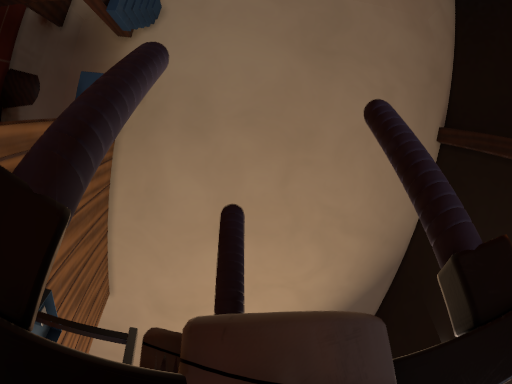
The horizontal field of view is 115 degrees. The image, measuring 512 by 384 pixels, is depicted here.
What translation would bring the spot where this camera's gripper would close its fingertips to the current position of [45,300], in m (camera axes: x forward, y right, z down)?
(0.392, -0.630, 0.358)

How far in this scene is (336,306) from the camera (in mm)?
1840

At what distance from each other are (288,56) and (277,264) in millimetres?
1246

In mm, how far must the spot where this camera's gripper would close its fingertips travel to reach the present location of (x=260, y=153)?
1233

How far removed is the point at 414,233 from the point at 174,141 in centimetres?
192.0

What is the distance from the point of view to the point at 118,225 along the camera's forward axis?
1.282 meters

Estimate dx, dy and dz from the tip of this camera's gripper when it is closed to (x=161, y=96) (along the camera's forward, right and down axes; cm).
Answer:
(102.0, -47.4, -44.5)

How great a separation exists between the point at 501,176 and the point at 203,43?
1975 mm

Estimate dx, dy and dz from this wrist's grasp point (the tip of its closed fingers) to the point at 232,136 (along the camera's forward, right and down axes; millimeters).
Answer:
(1161, -122, -254)

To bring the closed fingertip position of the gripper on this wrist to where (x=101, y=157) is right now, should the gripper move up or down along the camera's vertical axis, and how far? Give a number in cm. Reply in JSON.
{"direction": "down", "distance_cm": 2.5}

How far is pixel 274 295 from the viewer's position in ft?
5.424

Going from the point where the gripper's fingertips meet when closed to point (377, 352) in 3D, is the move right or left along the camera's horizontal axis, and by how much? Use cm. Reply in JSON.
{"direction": "right", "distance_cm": 2.3}

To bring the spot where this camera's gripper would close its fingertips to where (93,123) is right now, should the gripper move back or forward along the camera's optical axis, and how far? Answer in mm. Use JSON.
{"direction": "back", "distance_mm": 87}

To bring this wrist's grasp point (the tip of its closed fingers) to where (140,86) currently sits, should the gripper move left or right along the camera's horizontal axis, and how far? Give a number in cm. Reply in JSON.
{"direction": "left", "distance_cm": 3.8}

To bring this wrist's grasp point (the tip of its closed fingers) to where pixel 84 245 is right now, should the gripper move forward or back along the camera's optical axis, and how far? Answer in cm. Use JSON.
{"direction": "forward", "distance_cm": 77.7}

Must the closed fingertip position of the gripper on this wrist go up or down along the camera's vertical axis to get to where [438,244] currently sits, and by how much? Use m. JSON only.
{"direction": "down", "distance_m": 0.051}

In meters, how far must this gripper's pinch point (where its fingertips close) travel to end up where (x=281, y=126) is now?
1.253

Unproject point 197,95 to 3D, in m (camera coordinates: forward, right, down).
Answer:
(1.198, -0.294, -0.486)

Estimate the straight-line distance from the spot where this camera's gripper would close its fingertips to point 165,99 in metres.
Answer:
1.204

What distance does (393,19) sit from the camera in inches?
50.79
